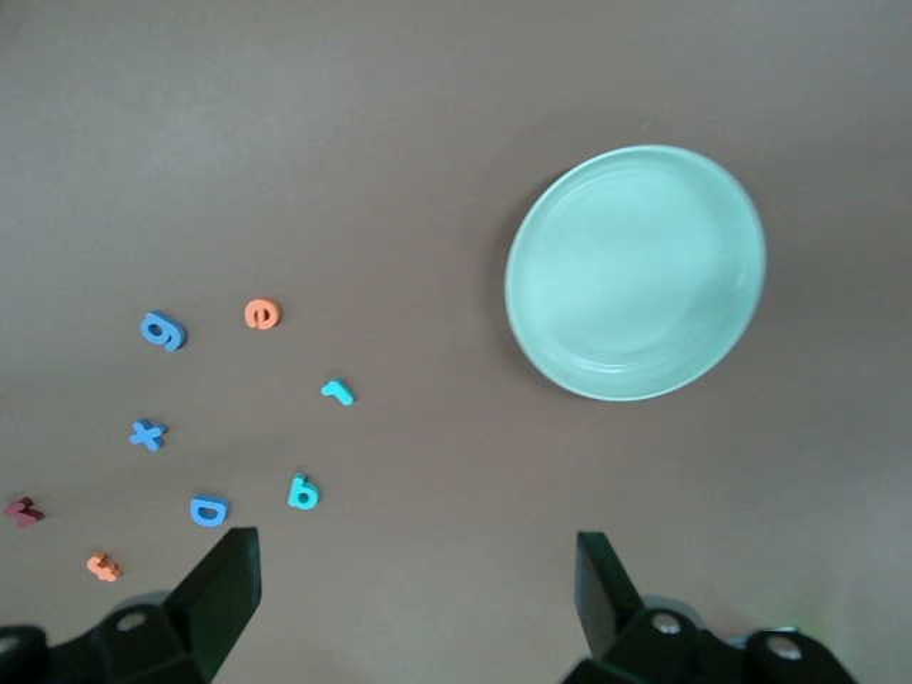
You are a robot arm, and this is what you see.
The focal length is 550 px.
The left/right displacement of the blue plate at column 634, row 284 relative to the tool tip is 0.154 meters right.
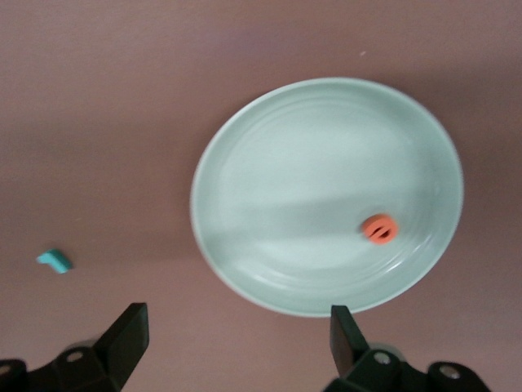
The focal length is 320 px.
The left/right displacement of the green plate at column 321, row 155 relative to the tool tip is 0.056 meters right.
